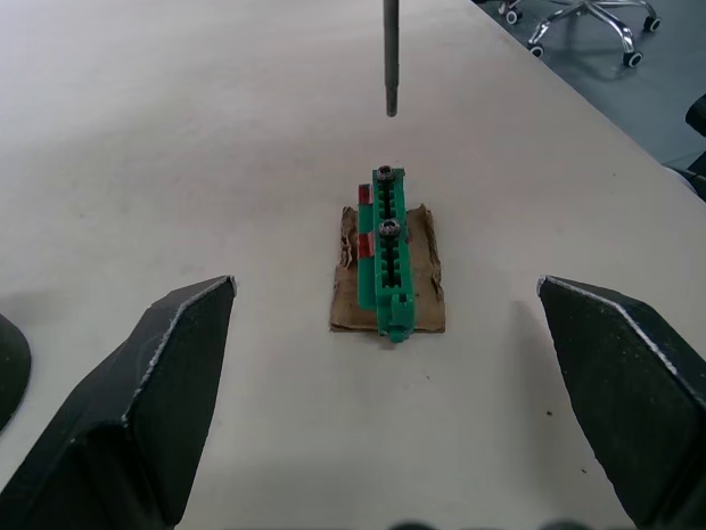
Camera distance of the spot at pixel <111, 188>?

About 6.0 in.

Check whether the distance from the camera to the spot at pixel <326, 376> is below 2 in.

No.

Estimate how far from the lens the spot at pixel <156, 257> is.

About 5.1 in.

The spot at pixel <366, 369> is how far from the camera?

About 4.1 in.

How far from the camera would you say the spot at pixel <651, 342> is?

About 2.6 in.

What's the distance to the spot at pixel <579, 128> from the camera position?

About 6.1 in.

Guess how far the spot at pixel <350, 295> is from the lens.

About 4.5 in.

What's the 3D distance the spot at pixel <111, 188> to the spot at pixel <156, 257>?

About 1.6 in.

